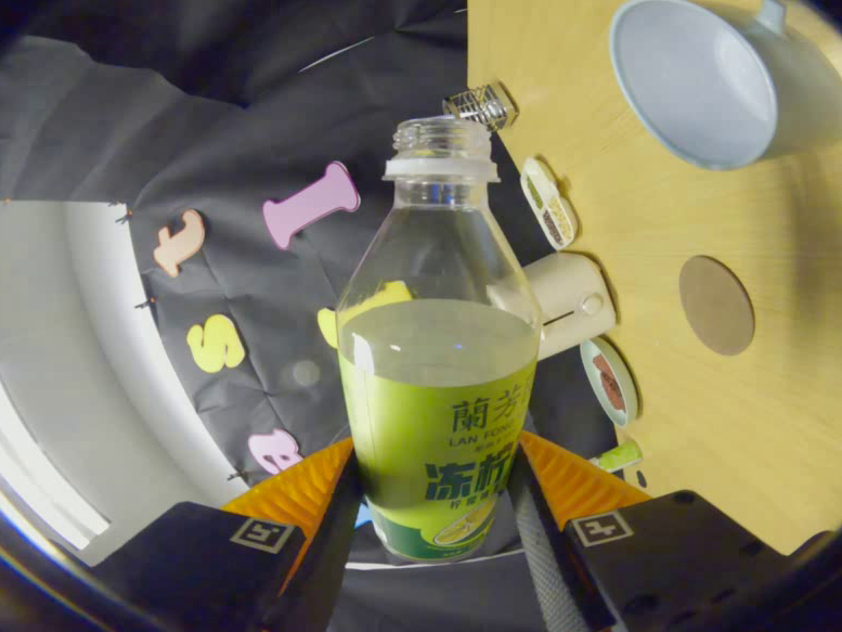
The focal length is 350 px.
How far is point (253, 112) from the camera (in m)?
0.80
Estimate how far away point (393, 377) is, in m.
0.08
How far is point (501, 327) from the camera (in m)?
0.08
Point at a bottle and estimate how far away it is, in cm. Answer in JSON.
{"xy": [439, 316], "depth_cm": 7.9}
